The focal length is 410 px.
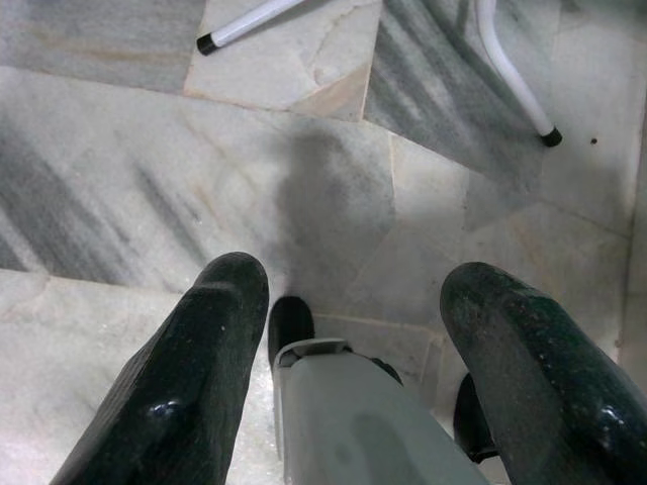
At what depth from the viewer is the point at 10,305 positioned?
610 millimetres

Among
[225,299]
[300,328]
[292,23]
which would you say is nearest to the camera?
[225,299]

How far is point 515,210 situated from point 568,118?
0.641 feet

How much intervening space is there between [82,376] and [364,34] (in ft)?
2.297

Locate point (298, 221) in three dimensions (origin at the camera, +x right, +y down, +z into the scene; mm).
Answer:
(-45, -33, 650)

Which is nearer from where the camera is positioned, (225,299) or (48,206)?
(225,299)

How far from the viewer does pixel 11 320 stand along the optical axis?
0.607 meters

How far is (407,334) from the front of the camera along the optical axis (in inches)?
25.49

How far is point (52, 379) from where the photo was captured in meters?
0.604

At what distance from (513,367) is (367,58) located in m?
0.699

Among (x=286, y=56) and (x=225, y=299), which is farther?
(x=286, y=56)

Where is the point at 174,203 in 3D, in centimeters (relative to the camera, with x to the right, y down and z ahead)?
(-23.9, -6.1, 64.0)

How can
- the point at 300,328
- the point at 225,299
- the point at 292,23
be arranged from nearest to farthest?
the point at 225,299 < the point at 300,328 < the point at 292,23

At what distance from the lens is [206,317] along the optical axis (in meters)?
0.068

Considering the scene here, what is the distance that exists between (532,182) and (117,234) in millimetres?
679

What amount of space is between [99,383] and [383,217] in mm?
500

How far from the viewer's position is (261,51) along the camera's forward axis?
0.669 m

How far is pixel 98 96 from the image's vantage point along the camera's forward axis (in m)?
0.648

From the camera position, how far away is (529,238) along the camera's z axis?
683 millimetres

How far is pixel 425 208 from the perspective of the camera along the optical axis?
0.670 meters

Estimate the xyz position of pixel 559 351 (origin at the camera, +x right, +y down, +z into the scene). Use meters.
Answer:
(0.035, 0.017, 0.062)

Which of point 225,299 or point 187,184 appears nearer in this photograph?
point 225,299

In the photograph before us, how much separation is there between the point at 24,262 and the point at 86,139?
0.208 metres
